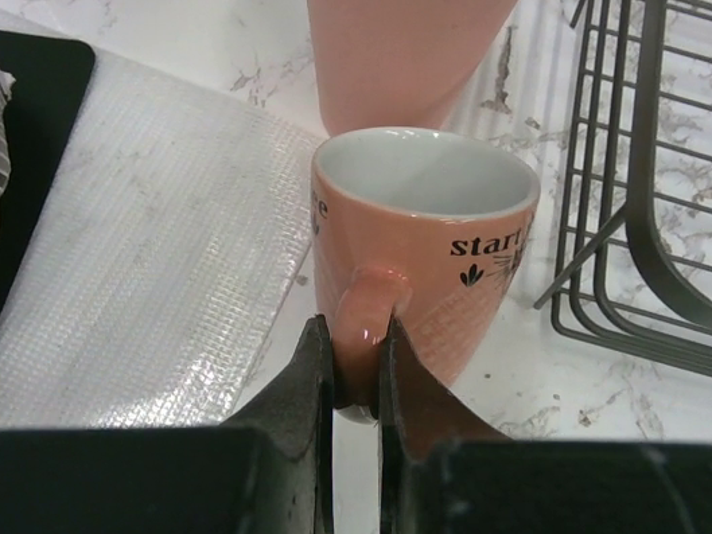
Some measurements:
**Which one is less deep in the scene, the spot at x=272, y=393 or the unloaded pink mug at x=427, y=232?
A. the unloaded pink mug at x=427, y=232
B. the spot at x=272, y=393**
B

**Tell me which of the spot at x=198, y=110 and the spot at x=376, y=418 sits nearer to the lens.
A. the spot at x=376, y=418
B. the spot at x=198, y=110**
A

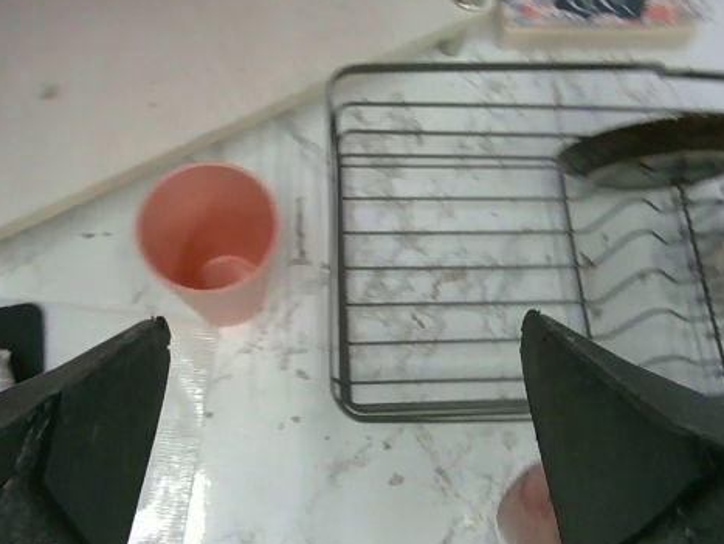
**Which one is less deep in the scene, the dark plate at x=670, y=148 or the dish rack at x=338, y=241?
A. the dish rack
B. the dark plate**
B

